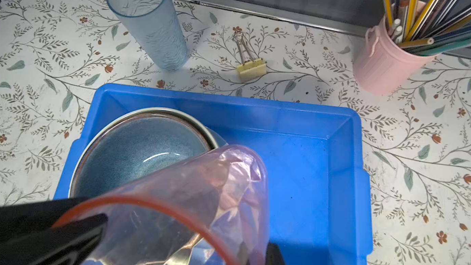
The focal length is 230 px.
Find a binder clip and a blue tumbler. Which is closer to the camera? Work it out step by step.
Binder clip: at (250, 67), depth ≈ 43.3 cm
Blue tumbler: at (149, 19), depth ≈ 31.2 cm
Compare the depths: 31.2 < 43.3
Closer to the camera: blue tumbler
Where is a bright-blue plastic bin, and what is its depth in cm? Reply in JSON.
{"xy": [313, 158], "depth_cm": 38.3}
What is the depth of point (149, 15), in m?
0.306
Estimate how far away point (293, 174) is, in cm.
37.5
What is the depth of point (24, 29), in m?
0.460
